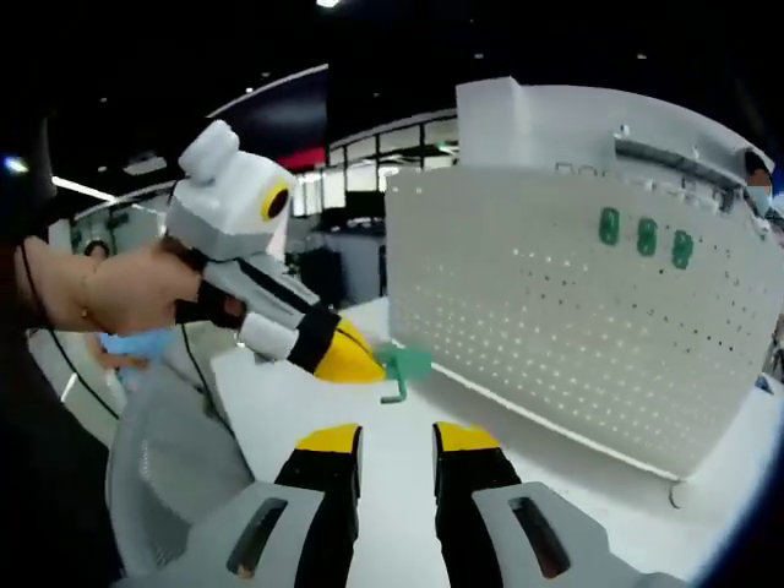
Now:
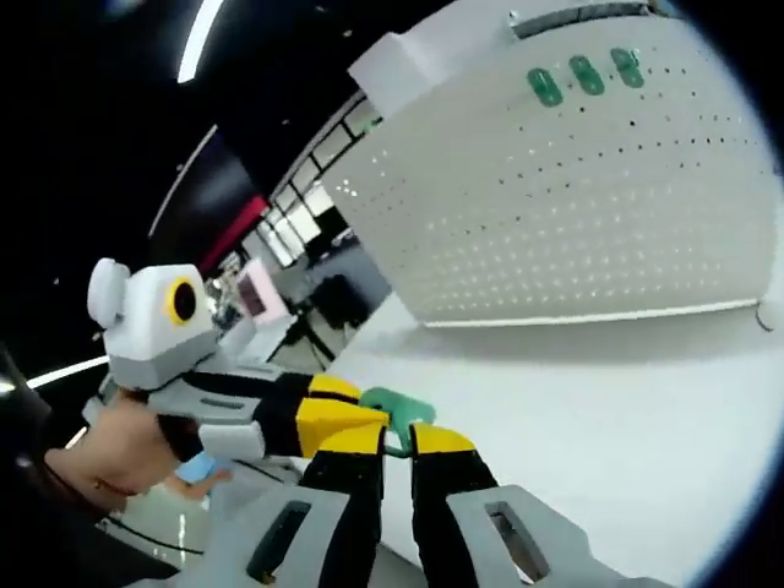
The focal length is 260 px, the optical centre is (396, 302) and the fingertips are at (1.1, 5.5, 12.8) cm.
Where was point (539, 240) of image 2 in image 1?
[530, 335]
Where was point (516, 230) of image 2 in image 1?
[516, 316]
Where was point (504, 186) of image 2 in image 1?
[528, 277]
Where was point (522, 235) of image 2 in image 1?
[519, 323]
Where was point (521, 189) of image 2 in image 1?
[539, 287]
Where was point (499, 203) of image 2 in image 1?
[516, 288]
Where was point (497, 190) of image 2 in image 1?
[518, 276]
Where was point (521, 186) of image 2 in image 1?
[540, 285]
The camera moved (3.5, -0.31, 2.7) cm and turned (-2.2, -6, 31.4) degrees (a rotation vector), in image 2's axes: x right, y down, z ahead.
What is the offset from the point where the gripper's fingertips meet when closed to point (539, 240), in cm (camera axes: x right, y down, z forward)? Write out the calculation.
Same point in image 1: (530, 335)
Lens distortion: too large to triangulate
Depth by eye: about 28.8 cm
Right of the camera: about 18.1 cm
Down from the camera: about -7.9 cm
From the fingertips = (right, down, depth) - fingertips = (18.1, -7.9, 28.8) - (1.1, 5.5, 12.8) = (17.0, -13.4, 16.0) cm
If I closed now, would that point be between the fingertips? no
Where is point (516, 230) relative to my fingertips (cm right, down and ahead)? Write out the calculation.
Same point in image 1: (516, 316)
Lens distortion: too large to triangulate
Depth by eye: about 29.9 cm
Right of the camera: about 15.3 cm
Down from the camera: about -9.2 cm
From the fingertips = (right, down, depth) - fingertips = (15.3, -9.2, 29.9) - (1.1, 5.5, 12.8) = (14.2, -14.7, 17.1) cm
If I closed now, would that point be between the fingertips? no
